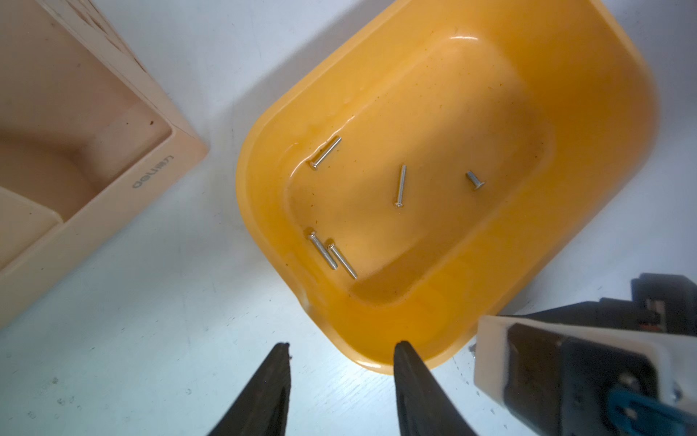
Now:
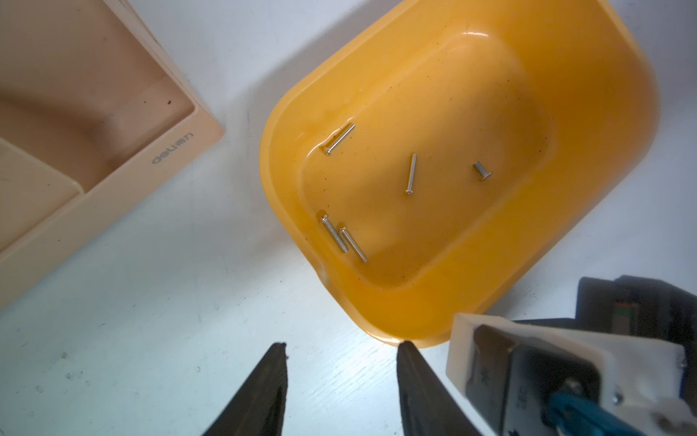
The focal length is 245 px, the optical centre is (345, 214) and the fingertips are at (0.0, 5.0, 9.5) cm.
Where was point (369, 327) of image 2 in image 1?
[353, 354]
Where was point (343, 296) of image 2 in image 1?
[325, 323]
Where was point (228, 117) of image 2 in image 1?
[213, 135]
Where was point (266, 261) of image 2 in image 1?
[253, 280]
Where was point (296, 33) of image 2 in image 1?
[279, 45]
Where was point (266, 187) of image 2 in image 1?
[243, 210]
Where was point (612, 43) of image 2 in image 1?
[608, 46]
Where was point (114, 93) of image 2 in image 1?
[94, 116]
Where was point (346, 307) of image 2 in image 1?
[328, 334]
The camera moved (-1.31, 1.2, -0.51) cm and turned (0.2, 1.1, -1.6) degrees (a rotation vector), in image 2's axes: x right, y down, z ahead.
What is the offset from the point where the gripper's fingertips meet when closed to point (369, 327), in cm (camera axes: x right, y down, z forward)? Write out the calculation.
In image 1: (353, 354)
Lens distortion: small
Corrected for the turn = (353, 354) rotated by (-0.2, -1.1, 1.6) degrees = (344, 355)
Shift in y = 355 - 327 = 28 px
Pixels from centre = 355 - 214 = 141 px
Depth = (focal length * move down - pixels from centre * move ahead) / shift = (245 * 1.2 - 141 * (-0.51)) / 28 = (294 - (-71.91)) / 28 = 365.91 / 28 = 13.1 cm
Right of the camera ≈ 1.3 cm
Down from the camera ≈ 5.7 cm
Offset = (right, down, depth) - fingertips = (1.3, 5.7, 13.1) - (0.0, 5.0, 9.5) = (1.3, 0.7, 3.6) cm
Between the fingers? no
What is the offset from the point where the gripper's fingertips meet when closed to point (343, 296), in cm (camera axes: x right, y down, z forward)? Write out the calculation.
In image 1: (325, 323)
Lens distortion: small, but non-square pixels can throw off triangulation
Estimated depth ≈ 13.6 cm
Right of the camera ≈ -0.1 cm
Down from the camera ≈ 4.3 cm
Offset = (right, down, depth) - fingertips = (-0.1, 4.3, 13.6) - (0.0, 5.0, 9.5) = (-0.1, -0.7, 4.1) cm
Between the fingers? no
